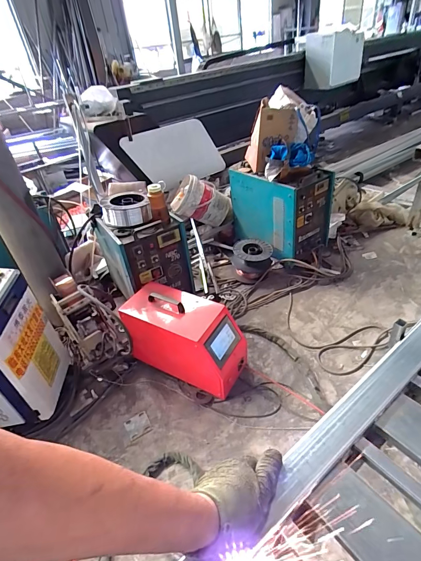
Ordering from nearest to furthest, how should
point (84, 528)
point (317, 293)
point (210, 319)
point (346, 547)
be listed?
point (84, 528)
point (346, 547)
point (210, 319)
point (317, 293)

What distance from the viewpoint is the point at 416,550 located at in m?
0.370

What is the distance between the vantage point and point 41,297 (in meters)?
1.790

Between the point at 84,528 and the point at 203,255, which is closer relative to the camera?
the point at 84,528

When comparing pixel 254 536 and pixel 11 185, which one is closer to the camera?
pixel 254 536

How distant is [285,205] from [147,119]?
4.611 ft

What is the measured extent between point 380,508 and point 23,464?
0.420m

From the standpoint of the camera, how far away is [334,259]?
2287 mm

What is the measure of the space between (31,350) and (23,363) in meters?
0.083

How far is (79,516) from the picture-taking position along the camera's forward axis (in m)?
0.268

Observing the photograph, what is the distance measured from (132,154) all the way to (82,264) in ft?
3.442

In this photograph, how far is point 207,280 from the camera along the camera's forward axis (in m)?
2.293

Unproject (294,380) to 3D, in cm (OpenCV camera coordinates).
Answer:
(40.7, 48.6, 155.7)

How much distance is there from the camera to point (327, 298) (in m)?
2.025

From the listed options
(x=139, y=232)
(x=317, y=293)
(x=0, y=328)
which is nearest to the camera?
(x=0, y=328)

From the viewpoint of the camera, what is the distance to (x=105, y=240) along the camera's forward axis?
230.7 centimetres

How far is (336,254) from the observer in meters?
2.364

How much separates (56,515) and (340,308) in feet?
6.302

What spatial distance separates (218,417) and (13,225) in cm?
137.4

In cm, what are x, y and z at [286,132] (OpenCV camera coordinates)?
(48.0, -93.5, 202.4)

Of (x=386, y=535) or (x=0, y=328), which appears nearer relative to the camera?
(x=386, y=535)

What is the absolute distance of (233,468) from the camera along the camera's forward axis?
16.92 inches

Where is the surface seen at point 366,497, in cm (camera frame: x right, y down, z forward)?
(20.4, 28.4, 41.9)
